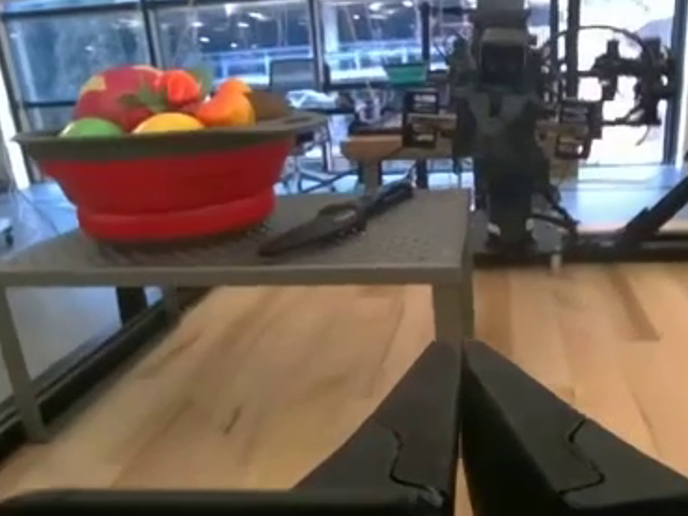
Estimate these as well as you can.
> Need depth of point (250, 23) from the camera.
Roughly 463.4 cm.
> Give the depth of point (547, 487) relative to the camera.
Roughly 5.8 cm.
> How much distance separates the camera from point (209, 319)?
Roughly 65.5 cm.
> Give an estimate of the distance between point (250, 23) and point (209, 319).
Roughly 441.2 cm.
